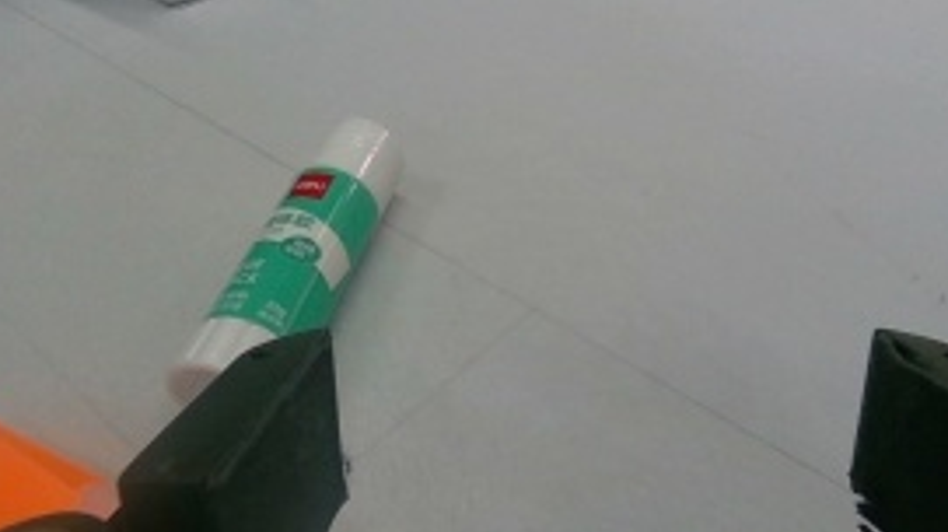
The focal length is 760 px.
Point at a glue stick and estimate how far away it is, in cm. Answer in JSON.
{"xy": [281, 292], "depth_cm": 17.2}
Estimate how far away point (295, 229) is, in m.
0.186
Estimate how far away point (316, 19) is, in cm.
32.2
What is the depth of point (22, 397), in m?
0.185
